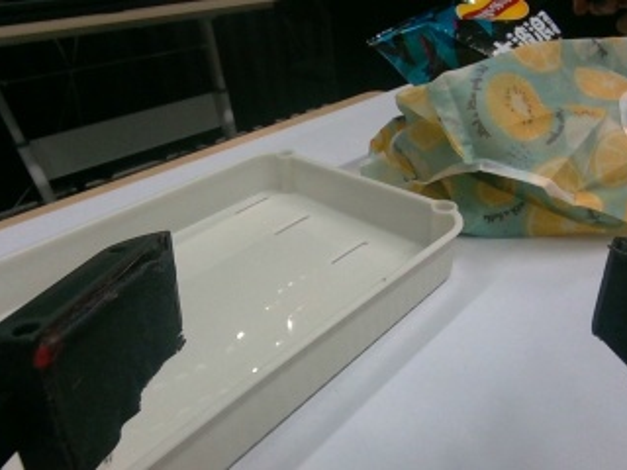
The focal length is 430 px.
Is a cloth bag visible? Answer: Yes
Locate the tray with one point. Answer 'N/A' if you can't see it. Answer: x=304, y=255
